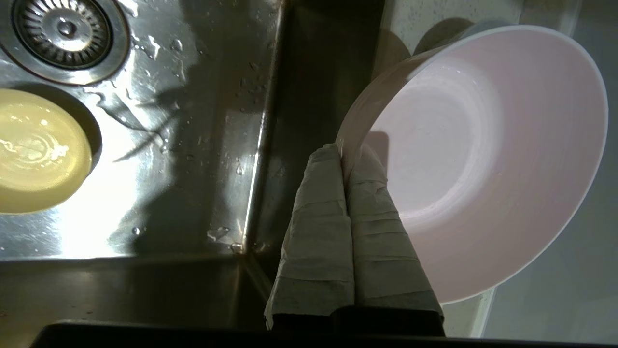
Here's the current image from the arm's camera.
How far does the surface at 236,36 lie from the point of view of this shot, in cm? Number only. 41.0
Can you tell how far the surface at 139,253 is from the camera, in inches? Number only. 16.3
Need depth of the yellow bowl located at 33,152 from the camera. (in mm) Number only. 343
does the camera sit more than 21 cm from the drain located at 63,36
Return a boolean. True
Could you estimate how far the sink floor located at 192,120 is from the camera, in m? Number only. 0.409
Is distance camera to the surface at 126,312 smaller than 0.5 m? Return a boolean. True
